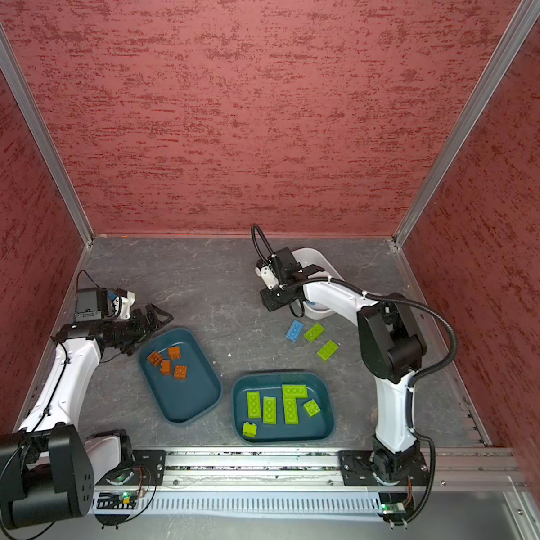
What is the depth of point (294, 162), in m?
1.03
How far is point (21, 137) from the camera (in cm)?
89.0
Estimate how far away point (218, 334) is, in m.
0.98
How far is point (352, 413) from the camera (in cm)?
84.0
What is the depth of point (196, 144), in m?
0.98
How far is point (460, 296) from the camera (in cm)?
96.1
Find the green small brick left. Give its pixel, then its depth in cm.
(249, 429), 78.8 cm
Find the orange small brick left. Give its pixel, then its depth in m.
(156, 359), 0.904 m
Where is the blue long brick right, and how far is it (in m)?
(296, 327), 1.002 m
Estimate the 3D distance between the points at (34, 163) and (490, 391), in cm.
139.6
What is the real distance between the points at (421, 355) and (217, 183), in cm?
78.2
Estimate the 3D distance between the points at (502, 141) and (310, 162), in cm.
48.3
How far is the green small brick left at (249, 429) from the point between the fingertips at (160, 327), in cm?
33.0
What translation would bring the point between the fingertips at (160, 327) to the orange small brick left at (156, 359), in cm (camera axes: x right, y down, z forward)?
-2.6, 10.1, 6.7
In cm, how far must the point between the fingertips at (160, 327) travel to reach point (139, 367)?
12.4
